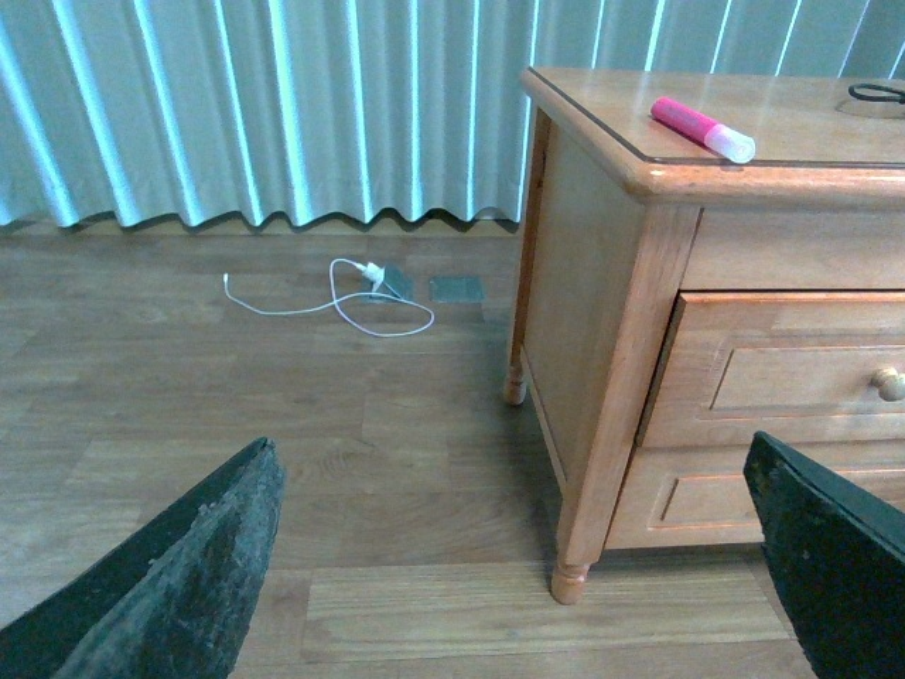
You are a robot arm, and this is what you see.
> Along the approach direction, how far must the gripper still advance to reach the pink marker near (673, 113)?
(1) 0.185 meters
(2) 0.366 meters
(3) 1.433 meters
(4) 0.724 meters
(2) 0.366 meters
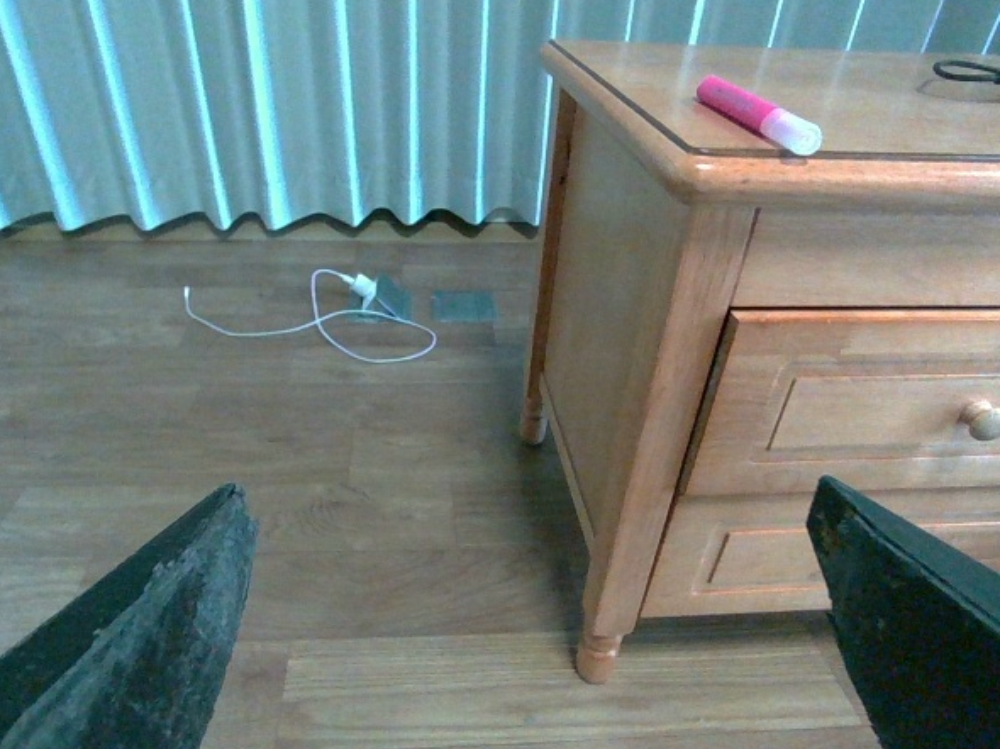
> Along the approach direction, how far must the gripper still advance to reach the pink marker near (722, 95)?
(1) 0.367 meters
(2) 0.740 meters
(1) 0.367 meters
